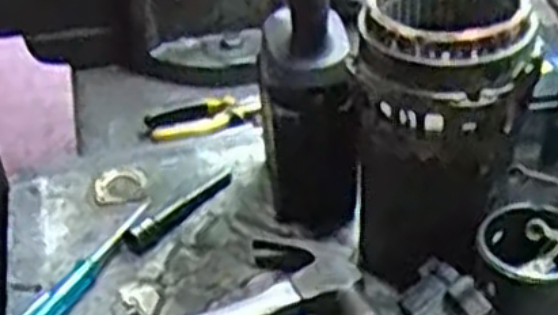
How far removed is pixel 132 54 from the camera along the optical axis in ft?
3.73

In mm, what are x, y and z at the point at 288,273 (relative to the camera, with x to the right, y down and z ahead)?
(8, 95, 804)

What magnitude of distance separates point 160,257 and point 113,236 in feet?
0.16

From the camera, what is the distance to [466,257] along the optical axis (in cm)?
76.2

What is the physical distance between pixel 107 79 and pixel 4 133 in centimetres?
146.6

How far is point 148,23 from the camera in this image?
3.617 ft

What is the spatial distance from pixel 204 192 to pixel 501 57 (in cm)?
34.1

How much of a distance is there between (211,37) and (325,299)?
0.44 meters

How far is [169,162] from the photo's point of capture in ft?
3.22

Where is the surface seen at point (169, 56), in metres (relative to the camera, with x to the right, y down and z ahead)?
(-0.125, -0.114, 1.123)

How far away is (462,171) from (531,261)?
4.46 inches

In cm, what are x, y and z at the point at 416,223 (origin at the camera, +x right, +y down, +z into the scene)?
(10.4, 5.0, 74.9)

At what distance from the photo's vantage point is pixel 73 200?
926 mm

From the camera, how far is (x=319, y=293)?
77.3 cm

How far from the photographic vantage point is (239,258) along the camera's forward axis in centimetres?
84.4

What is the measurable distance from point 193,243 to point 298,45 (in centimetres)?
19.6

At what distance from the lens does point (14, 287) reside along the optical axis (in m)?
0.84

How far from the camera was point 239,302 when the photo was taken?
79.1 cm
